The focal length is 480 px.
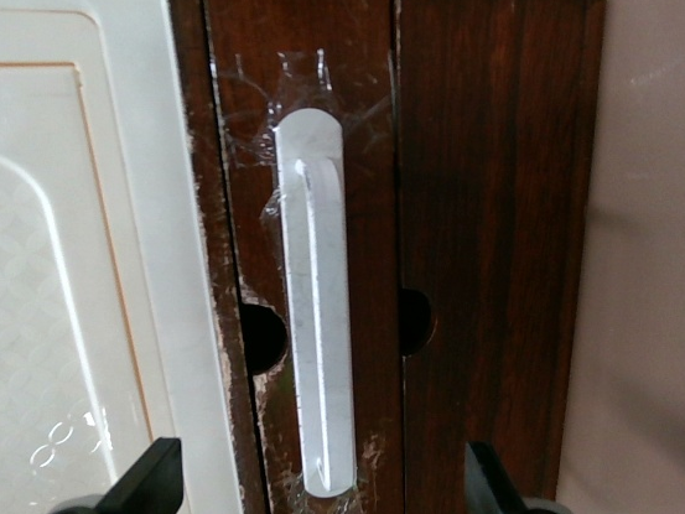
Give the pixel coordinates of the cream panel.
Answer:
[30, 276]

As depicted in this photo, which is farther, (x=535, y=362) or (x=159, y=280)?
(x=535, y=362)

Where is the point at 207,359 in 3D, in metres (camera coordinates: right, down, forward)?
(-0.070, 0.053, 0.249)

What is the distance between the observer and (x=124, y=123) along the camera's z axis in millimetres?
211

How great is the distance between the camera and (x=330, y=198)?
0.644 ft

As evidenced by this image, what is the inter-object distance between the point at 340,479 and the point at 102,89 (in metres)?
0.209

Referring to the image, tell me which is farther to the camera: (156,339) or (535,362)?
(535,362)

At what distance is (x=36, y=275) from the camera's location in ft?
0.725

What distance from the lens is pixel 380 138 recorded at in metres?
0.228

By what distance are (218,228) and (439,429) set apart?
0.175 metres

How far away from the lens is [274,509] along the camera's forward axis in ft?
0.898

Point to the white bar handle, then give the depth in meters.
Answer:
[315, 300], 0.209 meters

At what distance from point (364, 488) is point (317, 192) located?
0.189 meters

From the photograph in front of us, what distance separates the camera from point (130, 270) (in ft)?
0.750

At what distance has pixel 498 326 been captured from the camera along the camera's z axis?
0.896 feet

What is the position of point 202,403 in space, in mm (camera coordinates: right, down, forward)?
(-74, 78, 255)

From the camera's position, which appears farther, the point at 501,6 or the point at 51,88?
the point at 501,6

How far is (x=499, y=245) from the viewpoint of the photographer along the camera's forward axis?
0.258 meters

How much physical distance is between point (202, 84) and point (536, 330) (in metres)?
0.223
